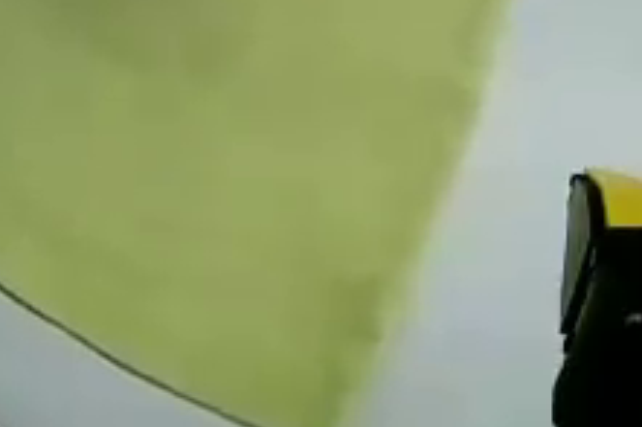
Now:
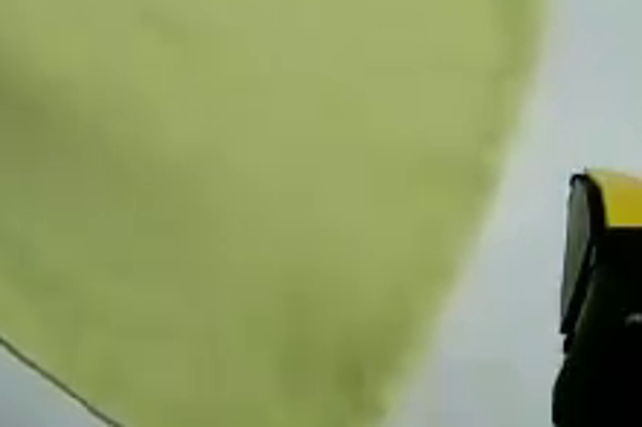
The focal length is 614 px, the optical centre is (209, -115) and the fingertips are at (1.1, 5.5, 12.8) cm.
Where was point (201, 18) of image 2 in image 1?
out of view
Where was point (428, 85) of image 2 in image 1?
[404, 19]
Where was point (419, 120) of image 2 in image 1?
[398, 52]
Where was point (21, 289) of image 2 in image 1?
[37, 246]
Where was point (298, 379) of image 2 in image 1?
[300, 314]
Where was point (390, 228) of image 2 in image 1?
[377, 158]
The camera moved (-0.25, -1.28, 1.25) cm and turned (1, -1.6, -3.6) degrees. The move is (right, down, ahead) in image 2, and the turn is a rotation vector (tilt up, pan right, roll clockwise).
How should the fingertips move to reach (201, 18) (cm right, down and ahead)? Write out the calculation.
In image 1: out of view, so can't triangulate
Estimated depth ≈ 24.3 cm
Right of the camera = (x − centre x) × depth / focal length = (201 − 209) × 24.3 / 614 = -0.3 cm
Down from the camera = (y − centre y) × depth / focal length = (18 − (-115)) × 24.3 / 614 = 5.3 cm
Offset = (right, down, depth) − fingertips = (-0.3, 5.3, 24.3) − (1.1, 5.5, 12.8) = (-1.4, -0.2, 11.5) cm
Between the fingers? no
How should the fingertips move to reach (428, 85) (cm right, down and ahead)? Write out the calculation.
In image 1: (404, 19)
Lens distortion: too large to triangulate
Estimated depth ≈ 20.0 cm
Right of the camera ≈ 7.7 cm
Down from the camera ≈ 7.1 cm
Offset = (right, down, depth) − fingertips = (7.7, 7.1, 20.0) − (1.1, 5.5, 12.8) = (6.6, 1.6, 7.2) cm
Between the fingers? no
